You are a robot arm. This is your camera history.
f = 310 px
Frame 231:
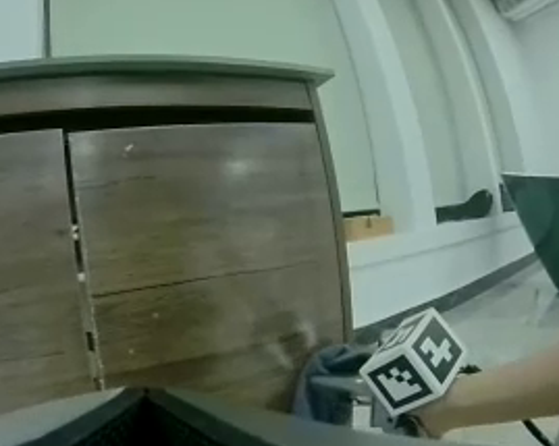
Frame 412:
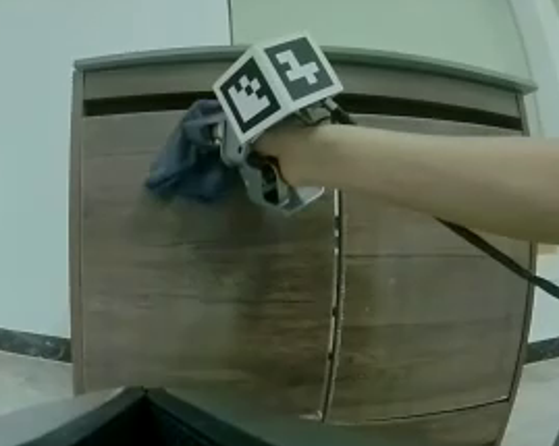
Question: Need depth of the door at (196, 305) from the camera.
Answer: The depth is 0.416 metres.

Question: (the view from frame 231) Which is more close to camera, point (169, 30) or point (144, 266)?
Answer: Point (144, 266) is the nearer one.

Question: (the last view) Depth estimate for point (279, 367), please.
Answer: 0.444 metres from the camera.

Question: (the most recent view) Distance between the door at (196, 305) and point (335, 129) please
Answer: Estimated: 0.281 metres.

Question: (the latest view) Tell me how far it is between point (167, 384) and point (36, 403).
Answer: 0.525 metres or so.

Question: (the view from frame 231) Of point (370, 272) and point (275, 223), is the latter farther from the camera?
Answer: No.

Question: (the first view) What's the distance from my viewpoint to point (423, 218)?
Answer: It's roughly 1.606 metres from the lens.

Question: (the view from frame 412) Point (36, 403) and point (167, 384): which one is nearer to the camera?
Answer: Point (167, 384) is nearer.

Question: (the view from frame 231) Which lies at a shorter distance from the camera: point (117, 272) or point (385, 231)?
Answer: point (117, 272)

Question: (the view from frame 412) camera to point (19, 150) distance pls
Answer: Roughly 0.799 metres.

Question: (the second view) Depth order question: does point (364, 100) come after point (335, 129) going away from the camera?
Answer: Yes.

